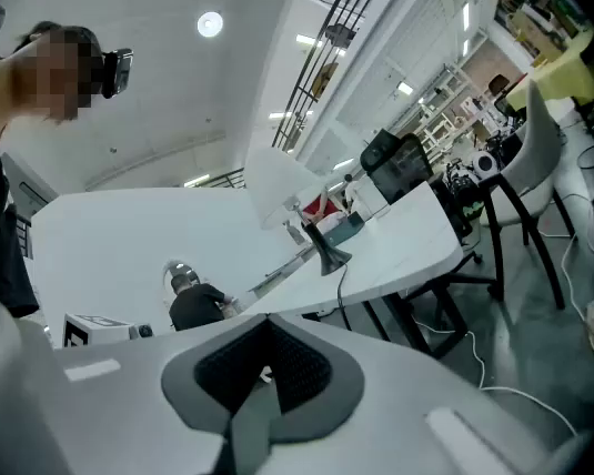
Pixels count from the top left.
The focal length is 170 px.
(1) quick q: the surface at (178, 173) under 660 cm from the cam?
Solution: Yes
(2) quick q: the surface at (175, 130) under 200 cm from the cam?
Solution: No
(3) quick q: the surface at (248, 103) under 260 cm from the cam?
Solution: No
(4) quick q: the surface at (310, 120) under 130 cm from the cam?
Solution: No
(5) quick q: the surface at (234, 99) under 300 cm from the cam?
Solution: No
